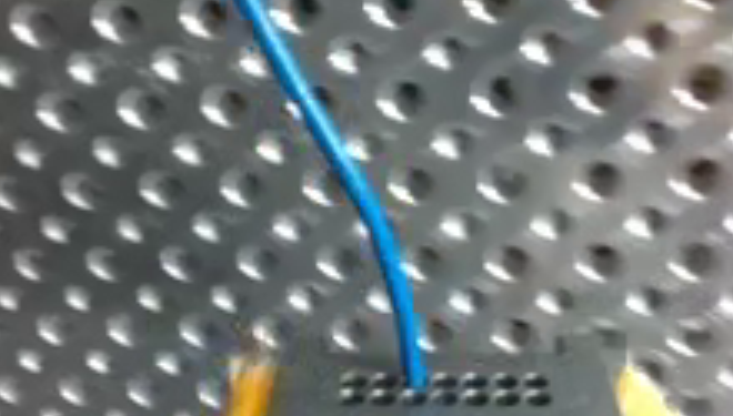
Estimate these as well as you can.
[request] Say the depth of the spot at column 134, row 244.
a. 16.2 cm
b. 10.6 cm
c. 24.6 cm
[reply] c
[request] Say the depth of the spot at column 84, row 104.
a. 23.1 cm
b. 5.5 cm
c. 11.3 cm
d. 47.3 cm
[reply] a
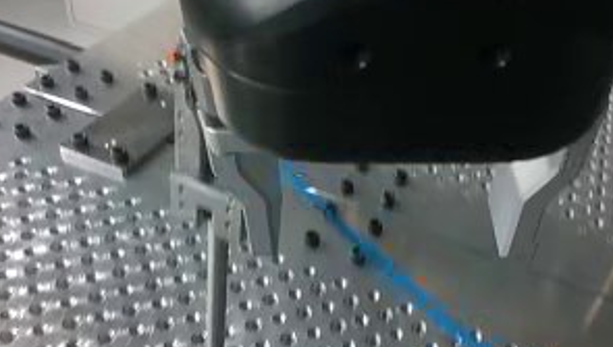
[request] Say the depth of the clip post at column 215, row 287.
a. 12.1 cm
b. 25.3 cm
[reply] b
[request] Say the depth of the spot at column 169, row 345.
a. 31.3 cm
b. 51.2 cm
c. 137.8 cm
d. 84.0 cm
[reply] a
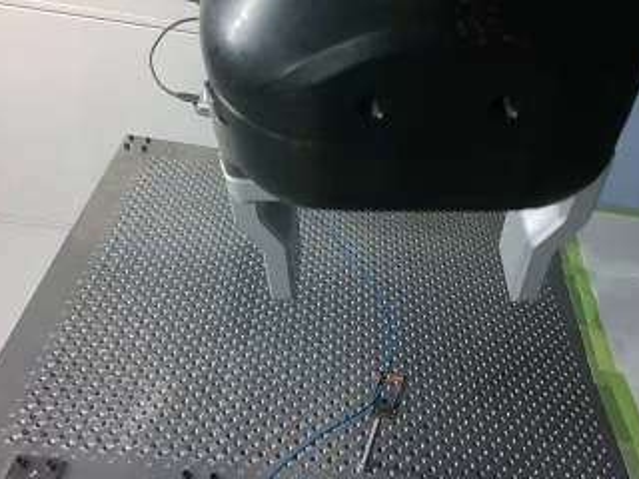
[request] Say the depth of the clip at column 388, row 388.
a. 246.9 cm
b. 155.3 cm
c. 97.7 cm
d. 61.5 cm
[reply] d
[request] Say the depth of the spot at column 54, row 346.
a. 41.7 cm
b. 78.2 cm
c. 22.3 cm
[reply] b
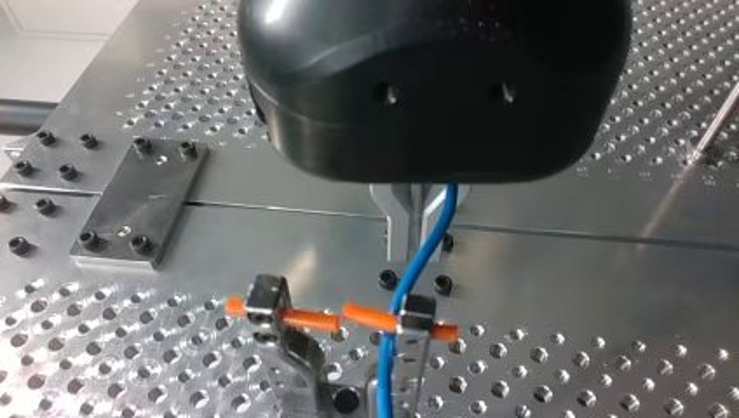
[request] Say the depth of the clip at column 419, row 316.
a. 31.9 cm
b. 8.8 cm
c. 16.8 cm
[reply] b
[request] Say the depth of the bolted plate at column 140, row 204.
a. 80.9 cm
b. 32.0 cm
c. 50.9 cm
[reply] b
